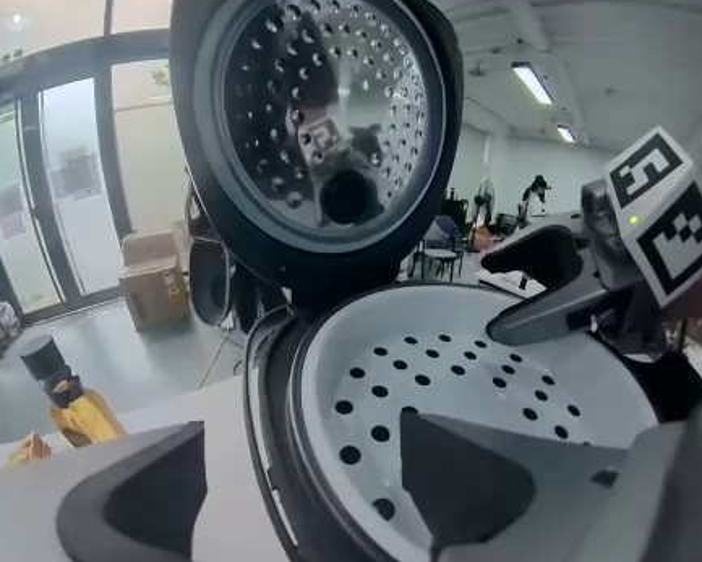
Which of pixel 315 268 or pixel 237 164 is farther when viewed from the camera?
pixel 315 268

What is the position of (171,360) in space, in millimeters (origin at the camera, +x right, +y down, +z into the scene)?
(-1179, 530, 1294)

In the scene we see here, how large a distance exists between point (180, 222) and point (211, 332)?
4.524 feet

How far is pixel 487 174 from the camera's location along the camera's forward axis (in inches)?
180.57

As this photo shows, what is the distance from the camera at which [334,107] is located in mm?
159

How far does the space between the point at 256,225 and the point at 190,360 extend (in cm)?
162.4

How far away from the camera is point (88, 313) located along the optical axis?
5.241 feet

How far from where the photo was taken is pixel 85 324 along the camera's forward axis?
1.443 metres

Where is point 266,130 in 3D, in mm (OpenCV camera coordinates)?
(-53, -103, 144)

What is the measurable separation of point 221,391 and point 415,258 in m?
3.135

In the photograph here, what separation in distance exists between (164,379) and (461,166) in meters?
5.127

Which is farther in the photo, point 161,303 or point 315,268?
point 161,303

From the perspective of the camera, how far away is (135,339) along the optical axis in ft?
4.655

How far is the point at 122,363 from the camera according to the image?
46.38 inches

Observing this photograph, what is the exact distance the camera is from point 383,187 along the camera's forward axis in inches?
8.74

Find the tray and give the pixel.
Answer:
(493, 379)

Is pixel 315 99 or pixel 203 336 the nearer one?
pixel 315 99

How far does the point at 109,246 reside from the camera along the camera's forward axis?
5.653 feet
